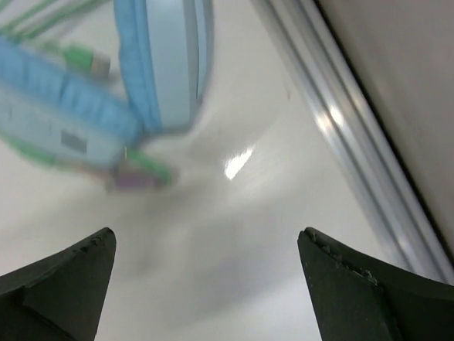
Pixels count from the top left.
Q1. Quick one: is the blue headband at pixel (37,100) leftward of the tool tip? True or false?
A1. true

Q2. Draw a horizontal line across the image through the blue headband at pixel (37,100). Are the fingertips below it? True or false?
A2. True.

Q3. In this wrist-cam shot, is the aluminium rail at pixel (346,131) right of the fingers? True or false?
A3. true

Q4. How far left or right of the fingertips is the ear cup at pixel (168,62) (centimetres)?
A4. 2.3 cm left, approximately.

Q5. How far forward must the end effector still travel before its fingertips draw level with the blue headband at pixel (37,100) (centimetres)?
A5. 5.7 cm more.

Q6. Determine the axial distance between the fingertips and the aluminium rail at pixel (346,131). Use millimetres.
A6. Approximately 122 mm.

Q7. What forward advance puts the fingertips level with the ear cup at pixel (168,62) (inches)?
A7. 3.8 in ahead.

